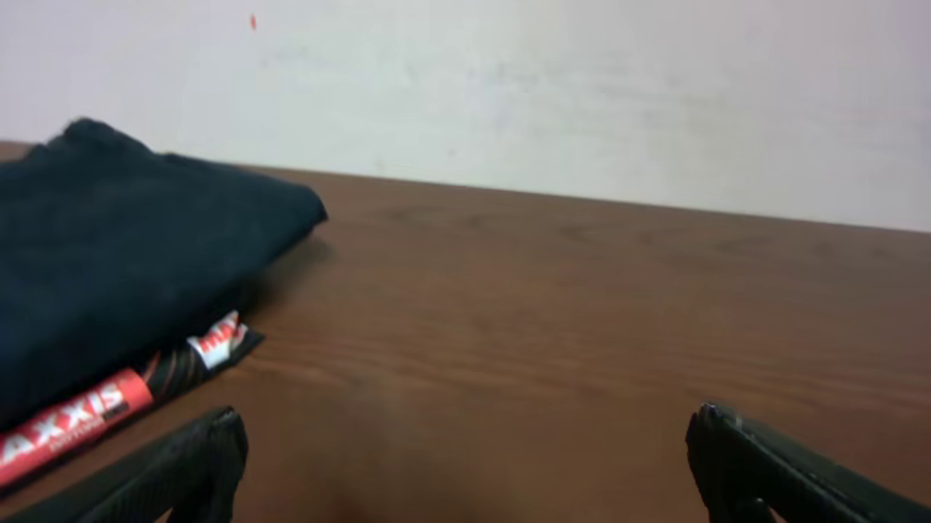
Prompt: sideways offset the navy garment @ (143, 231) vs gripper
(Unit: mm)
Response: 195 mm to the left

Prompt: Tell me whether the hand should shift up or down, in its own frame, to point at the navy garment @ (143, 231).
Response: down

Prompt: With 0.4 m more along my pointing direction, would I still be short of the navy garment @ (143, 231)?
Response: no

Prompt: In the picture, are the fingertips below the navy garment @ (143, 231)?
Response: yes

